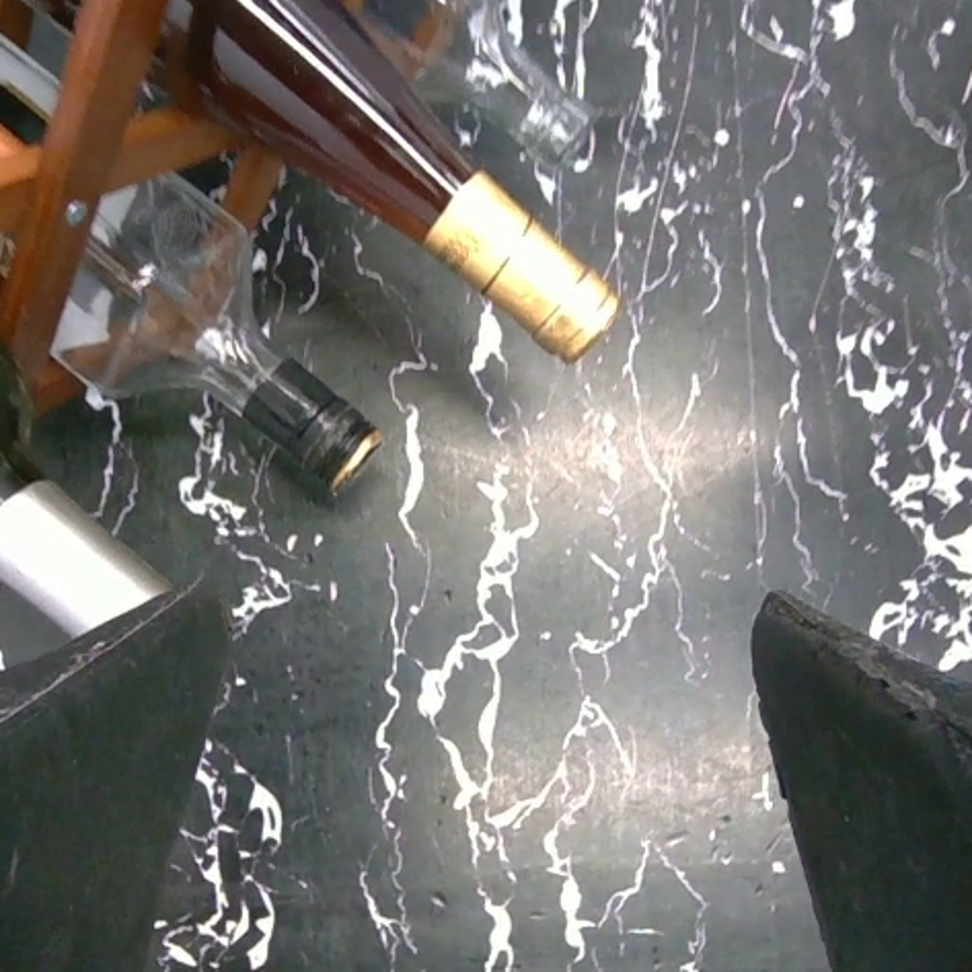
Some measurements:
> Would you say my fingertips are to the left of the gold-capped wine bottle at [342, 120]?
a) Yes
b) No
b)
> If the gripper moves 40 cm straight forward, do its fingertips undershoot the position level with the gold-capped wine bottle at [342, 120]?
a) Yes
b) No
b)
